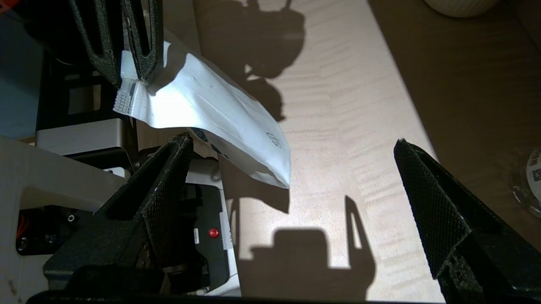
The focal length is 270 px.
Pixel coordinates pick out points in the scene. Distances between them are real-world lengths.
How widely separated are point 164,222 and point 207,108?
0.06 metres

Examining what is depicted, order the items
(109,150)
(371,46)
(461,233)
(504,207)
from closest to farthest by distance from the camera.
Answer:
(461,233), (504,207), (371,46), (109,150)

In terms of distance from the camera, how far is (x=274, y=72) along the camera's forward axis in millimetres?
303

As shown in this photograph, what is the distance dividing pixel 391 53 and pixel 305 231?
21.2 cm

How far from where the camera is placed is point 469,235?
0.234 feet

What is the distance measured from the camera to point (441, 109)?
0.28m

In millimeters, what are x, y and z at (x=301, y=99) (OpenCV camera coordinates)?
(30, -54, 291)

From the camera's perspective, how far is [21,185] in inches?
9.56

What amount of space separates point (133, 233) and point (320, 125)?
9.13 inches

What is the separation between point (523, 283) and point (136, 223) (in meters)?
0.09

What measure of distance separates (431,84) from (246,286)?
270mm

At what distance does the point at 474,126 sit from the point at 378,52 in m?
0.12

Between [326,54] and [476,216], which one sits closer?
[476,216]

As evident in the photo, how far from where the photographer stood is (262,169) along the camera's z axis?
148 millimetres

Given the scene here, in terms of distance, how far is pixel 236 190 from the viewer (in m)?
0.27

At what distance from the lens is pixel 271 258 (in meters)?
0.24

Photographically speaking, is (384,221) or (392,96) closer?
(384,221)

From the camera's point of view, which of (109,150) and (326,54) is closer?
(326,54)

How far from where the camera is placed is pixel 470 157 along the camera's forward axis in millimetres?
258

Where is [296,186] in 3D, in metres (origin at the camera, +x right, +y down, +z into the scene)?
(0.023, 0.035, 0.262)

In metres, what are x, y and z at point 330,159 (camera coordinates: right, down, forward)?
(0.056, 0.010, 0.267)

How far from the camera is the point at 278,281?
23.5cm

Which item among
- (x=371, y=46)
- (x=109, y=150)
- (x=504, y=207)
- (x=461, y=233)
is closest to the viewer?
(x=461, y=233)
